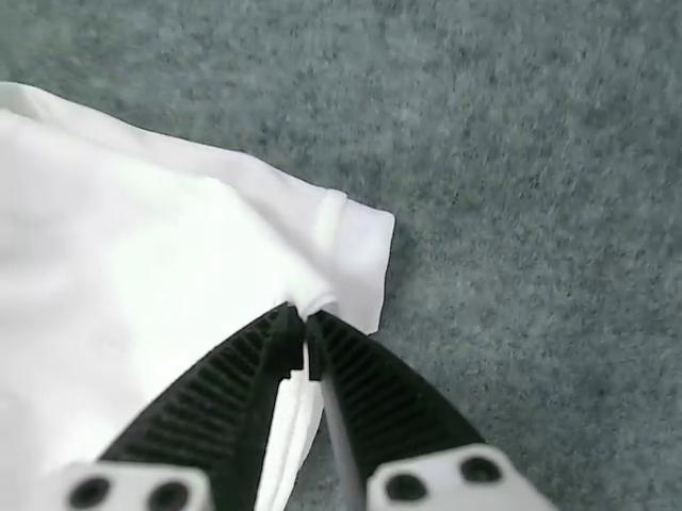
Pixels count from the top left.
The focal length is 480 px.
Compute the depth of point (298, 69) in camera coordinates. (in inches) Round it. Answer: 7 inches or so.
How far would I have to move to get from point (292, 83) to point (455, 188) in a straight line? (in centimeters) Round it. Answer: The distance is about 7 centimeters.
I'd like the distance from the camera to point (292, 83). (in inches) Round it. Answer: The depth is 7 inches.
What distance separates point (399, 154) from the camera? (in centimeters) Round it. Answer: About 19 centimeters from the camera.
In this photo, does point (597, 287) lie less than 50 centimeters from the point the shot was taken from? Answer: Yes.
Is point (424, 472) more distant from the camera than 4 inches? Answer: No.
